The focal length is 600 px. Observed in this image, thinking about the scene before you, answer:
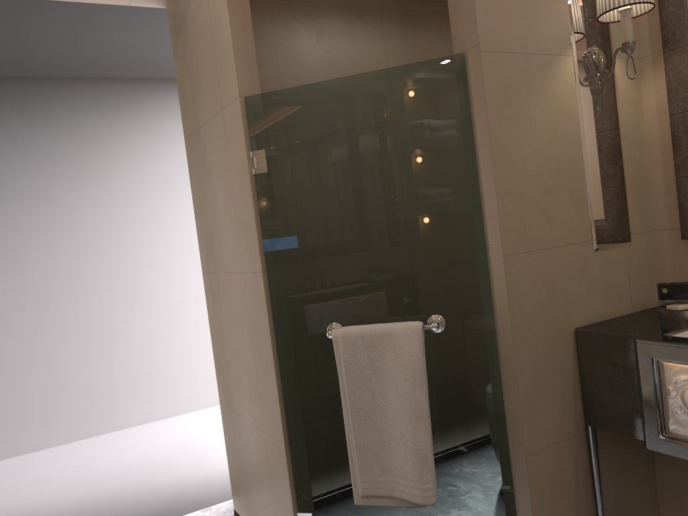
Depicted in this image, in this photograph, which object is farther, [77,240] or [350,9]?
[77,240]

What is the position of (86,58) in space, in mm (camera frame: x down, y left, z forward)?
(-1344, 1739, 4021)

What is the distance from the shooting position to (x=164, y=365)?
4.67m

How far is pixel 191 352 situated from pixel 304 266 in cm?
129

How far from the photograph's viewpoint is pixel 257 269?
86.1 inches

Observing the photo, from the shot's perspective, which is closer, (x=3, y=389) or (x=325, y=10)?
(x=325, y=10)

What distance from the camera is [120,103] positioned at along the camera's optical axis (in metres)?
4.55

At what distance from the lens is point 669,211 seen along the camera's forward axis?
2.18 m

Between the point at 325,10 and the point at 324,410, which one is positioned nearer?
the point at 325,10

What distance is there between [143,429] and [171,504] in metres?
1.52

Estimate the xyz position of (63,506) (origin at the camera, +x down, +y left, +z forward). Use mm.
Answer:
(1334, 1508, 3203)

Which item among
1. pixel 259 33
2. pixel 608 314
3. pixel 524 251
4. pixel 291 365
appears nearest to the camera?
pixel 524 251

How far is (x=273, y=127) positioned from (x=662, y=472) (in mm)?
4406

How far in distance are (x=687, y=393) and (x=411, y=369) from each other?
0.78m

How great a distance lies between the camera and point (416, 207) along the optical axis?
5.32 m

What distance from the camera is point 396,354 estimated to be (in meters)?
1.93

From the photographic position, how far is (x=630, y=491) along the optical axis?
7.01 ft

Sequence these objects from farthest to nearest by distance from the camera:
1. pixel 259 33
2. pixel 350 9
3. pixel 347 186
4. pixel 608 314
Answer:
pixel 347 186, pixel 350 9, pixel 259 33, pixel 608 314

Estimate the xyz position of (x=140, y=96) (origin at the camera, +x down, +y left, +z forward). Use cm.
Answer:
(-125, 158, 462)

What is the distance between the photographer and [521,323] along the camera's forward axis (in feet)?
6.24

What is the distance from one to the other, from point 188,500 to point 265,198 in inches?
111

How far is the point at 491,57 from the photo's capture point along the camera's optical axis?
186 cm

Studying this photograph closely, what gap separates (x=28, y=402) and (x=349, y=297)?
2.62 m
